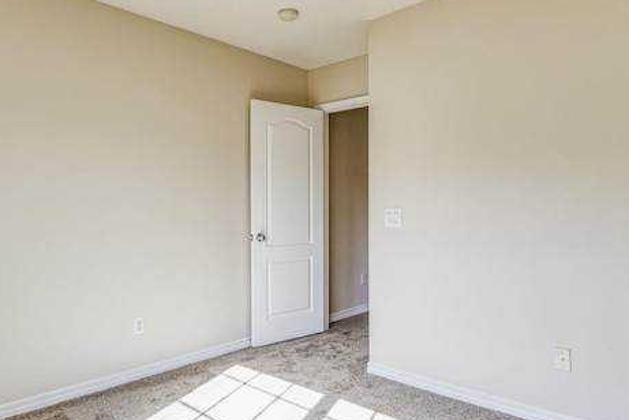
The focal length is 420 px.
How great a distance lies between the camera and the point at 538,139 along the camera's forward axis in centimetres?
243

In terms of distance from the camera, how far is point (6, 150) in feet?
7.48

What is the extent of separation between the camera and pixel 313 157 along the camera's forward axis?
12.8 feet

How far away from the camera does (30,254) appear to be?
7.75 feet

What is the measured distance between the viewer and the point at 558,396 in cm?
236

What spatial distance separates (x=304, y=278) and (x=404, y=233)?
1.28m

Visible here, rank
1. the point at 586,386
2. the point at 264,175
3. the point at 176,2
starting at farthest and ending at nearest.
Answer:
the point at 264,175, the point at 176,2, the point at 586,386

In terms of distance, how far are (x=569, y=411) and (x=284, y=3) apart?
9.53ft

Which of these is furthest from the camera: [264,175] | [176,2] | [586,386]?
[264,175]

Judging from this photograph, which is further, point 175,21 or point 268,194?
point 268,194

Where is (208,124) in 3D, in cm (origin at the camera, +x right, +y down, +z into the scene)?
(-85, -68, 331)

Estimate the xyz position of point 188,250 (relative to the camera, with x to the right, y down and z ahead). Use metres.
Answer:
(-0.97, 0.31, 3.18)

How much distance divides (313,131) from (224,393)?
2.35 metres

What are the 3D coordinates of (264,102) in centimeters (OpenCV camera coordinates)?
(-44, -91, 359)

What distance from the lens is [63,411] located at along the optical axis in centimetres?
236

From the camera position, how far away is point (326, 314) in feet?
13.5

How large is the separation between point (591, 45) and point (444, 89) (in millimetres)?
764

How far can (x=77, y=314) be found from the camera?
101 inches

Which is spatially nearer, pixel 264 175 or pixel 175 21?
pixel 175 21

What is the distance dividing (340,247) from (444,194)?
6.31 feet

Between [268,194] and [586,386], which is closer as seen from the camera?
[586,386]

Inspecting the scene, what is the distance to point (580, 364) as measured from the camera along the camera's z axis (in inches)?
90.7

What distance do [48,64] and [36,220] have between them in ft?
3.09
